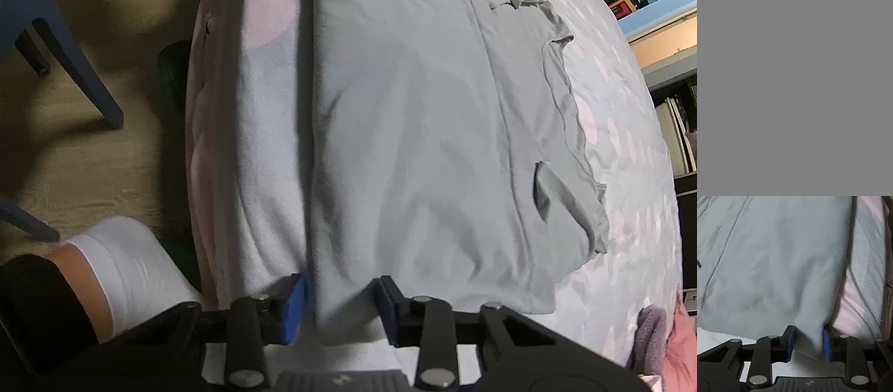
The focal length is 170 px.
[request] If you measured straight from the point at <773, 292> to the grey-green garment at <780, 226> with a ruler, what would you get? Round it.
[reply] I get 3 inches.
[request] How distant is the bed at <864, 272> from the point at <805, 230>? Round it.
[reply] It's about 3 inches.
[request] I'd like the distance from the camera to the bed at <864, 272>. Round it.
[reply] Roughly 6 inches.
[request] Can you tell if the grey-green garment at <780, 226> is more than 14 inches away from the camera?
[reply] No
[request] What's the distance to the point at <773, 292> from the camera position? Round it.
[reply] 7 inches.
